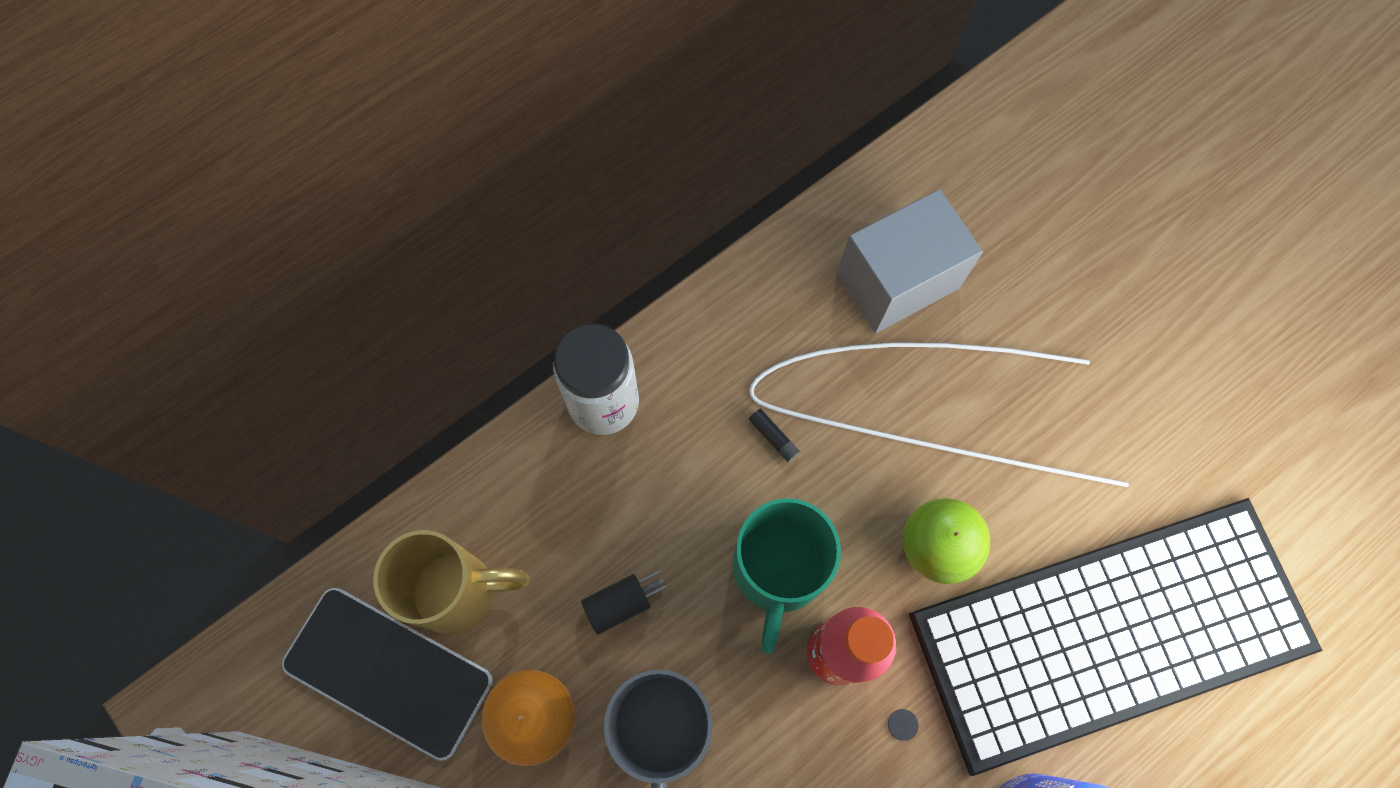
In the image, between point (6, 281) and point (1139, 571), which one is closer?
point (1139, 571)

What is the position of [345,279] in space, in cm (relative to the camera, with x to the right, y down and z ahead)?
(-42.4, -13.7, 125.9)

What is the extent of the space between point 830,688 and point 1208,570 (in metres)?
0.32

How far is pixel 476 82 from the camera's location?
112.1 centimetres

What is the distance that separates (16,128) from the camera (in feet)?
2.60

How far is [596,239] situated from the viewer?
1.65m

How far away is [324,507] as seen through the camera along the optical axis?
1783 mm

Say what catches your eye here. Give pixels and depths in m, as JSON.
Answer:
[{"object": "mug", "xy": [784, 560], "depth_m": 0.861}]

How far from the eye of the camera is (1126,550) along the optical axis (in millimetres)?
856

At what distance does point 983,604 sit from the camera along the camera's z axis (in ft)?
2.76

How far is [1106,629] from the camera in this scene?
2.745 feet

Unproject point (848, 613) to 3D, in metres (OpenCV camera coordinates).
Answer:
(0.104, 0.153, 0.735)

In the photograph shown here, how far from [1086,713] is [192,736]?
659 millimetres

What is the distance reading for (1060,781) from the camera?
2.408 ft

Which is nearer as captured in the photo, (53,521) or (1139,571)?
(1139,571)

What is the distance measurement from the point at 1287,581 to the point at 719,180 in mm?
1155

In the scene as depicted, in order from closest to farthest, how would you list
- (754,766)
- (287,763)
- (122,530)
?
(287,763)
(754,766)
(122,530)

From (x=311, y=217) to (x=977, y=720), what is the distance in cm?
82.5
